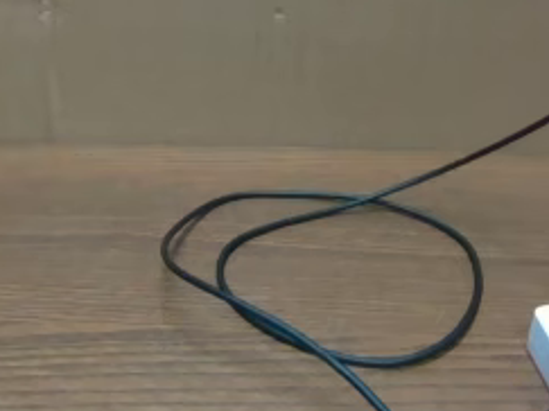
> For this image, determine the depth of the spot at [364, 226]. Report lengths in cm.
Around 51.6 cm.
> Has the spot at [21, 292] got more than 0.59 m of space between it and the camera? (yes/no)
No.
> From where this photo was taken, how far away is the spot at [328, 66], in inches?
It's roughly 23.7 in from the lens.
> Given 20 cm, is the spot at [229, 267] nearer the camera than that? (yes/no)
No.
